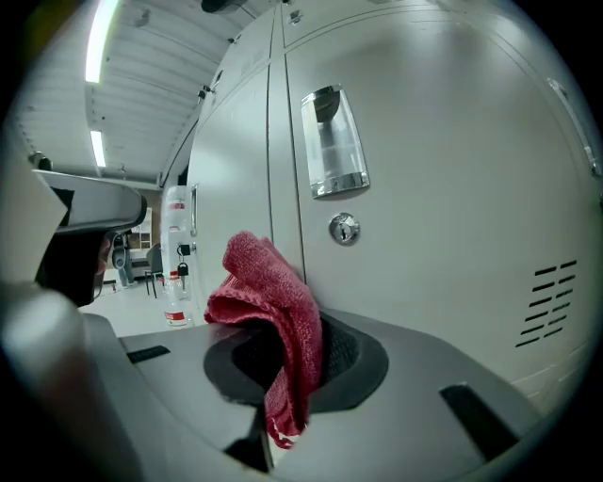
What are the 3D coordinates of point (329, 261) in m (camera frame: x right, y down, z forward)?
(0.021, 0.016, 0.103)

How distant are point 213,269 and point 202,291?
8.9 centimetres

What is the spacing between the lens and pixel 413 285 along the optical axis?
0.07 meters

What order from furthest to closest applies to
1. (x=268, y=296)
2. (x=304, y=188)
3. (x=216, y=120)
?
(x=216, y=120) → (x=304, y=188) → (x=268, y=296)

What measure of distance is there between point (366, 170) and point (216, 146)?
0.839ft

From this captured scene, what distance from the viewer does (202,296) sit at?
24.5 cm

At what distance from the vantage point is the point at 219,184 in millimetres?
189

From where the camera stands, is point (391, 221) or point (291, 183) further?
point (291, 183)

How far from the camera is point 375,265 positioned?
0.09 metres

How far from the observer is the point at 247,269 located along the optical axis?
0.07m

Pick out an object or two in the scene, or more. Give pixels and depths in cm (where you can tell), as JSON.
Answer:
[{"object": "locker door", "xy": [444, 188]}, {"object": "handle", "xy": [332, 142], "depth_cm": 9.7}, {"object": "red cloth", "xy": [268, 312], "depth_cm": 6.3}]

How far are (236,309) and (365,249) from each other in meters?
0.08

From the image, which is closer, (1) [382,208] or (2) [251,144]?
(1) [382,208]

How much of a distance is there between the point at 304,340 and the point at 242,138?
0.737 ft

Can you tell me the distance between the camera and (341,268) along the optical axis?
0.10 meters

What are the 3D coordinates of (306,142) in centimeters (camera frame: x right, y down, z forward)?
(0.5, -8.4, 10.9)

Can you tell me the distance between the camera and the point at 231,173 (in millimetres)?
170

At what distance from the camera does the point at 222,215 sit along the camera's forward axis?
18.2 centimetres
